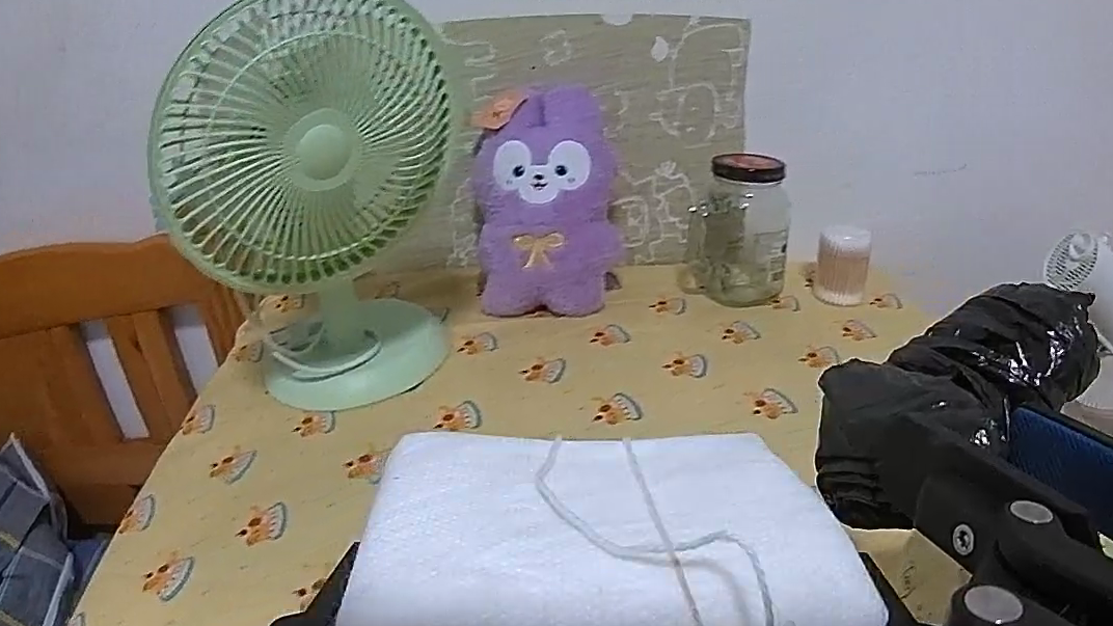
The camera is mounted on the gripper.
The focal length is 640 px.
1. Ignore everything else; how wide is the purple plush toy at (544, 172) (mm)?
122 mm.
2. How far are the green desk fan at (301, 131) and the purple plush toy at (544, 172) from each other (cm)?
26.7 cm.
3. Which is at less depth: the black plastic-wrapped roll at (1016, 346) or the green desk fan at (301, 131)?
The black plastic-wrapped roll.
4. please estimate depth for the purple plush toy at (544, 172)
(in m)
0.563 m.
